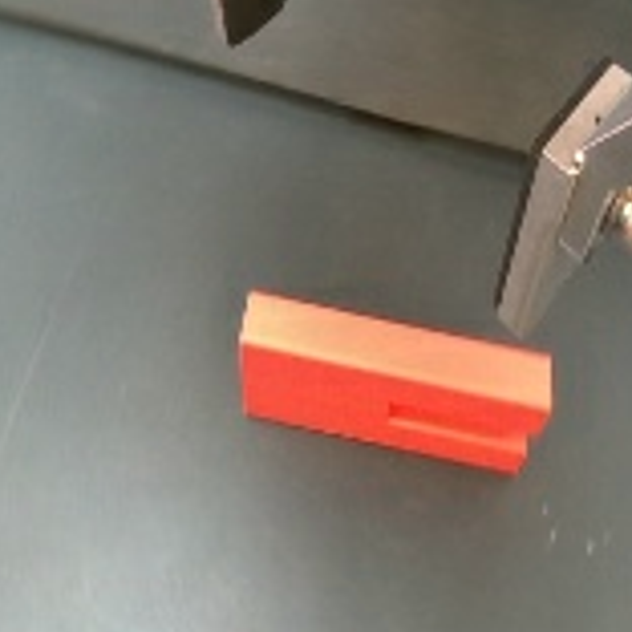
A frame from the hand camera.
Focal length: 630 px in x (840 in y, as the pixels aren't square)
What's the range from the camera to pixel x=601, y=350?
25.5 cm
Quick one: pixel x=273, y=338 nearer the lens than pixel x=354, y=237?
yep
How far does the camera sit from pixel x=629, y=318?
26.2 cm
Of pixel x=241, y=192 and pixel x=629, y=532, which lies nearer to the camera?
pixel x=629, y=532
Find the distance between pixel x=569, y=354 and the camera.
25.3 cm
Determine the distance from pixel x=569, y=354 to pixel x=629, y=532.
5.5 cm
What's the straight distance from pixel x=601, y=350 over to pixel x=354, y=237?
10.8 cm
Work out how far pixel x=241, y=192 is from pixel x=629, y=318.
17.2 cm
